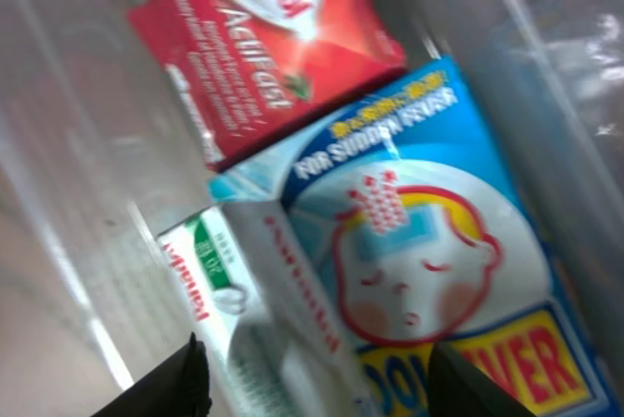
Which sideways direction, as seen in the image, moves the gripper toward the red box at pixel [268, 61]? left
Which way, up or down in the image, would the blue pack at pixel [386, 178] have to slide to end up at the red box at pixel [268, 61]? up
Imagine someone sliding the blue pack at pixel [386, 178] over to the red box at pixel [268, 61]. Right or left, in the image? left
Would a 8 inches advance of the gripper push its fingertips past the spot where they're even with the red box at pixel [268, 61]? yes
